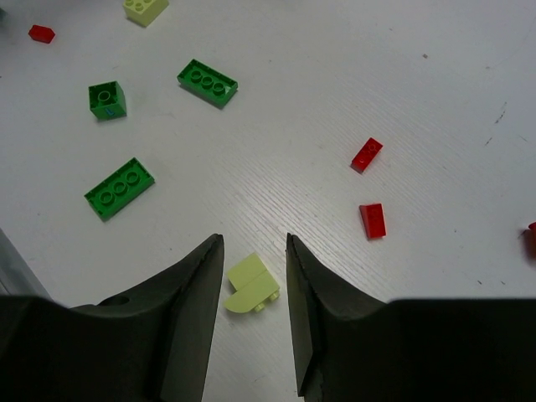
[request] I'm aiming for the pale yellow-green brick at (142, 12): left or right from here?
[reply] Left.
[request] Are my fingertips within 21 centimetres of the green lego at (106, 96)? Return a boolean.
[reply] False
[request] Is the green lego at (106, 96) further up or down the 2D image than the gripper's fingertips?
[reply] Up.
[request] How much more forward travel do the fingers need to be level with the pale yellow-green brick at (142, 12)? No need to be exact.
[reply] 36 centimetres.
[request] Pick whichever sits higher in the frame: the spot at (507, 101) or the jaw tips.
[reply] The spot at (507, 101).
